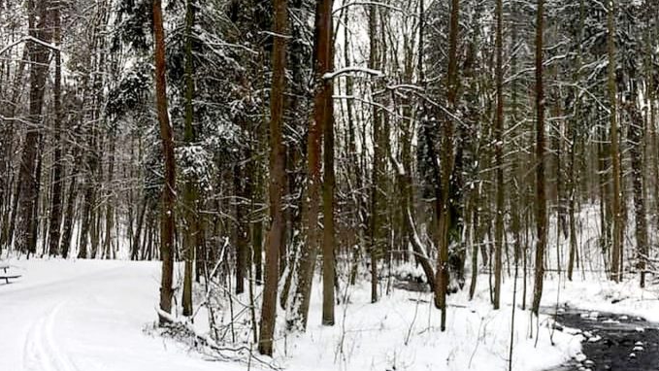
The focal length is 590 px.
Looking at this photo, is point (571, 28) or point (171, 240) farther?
point (571, 28)

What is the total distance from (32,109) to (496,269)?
783 inches

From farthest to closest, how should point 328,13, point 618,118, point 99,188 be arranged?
point 99,188 → point 618,118 → point 328,13

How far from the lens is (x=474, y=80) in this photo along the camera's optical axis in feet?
56.8

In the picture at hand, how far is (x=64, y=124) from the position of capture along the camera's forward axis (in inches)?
1101

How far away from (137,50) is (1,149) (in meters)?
15.6

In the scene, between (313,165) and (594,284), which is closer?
(313,165)

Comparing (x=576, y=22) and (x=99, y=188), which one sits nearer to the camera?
(x=576, y=22)

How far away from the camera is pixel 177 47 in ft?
49.6

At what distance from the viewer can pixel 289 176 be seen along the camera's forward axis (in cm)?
1739

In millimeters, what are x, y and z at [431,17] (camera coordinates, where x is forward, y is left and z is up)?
(17773, -3100, 5057)

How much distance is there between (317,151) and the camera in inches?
449

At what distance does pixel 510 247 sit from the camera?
30.7 meters

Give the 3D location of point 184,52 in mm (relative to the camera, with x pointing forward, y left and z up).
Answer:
(14454, 3436, 3159)

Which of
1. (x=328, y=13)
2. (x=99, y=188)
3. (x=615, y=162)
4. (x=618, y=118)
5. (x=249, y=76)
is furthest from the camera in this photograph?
(x=99, y=188)

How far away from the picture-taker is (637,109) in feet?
75.5

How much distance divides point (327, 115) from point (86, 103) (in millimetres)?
19537

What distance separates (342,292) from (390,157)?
14.1ft

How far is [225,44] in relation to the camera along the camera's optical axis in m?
12.1

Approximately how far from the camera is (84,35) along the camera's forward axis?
21.5 meters

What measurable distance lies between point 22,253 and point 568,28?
27.1m

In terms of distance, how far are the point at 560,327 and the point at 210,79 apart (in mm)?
11112

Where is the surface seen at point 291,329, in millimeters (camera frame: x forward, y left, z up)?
(11980, 768, -2962)
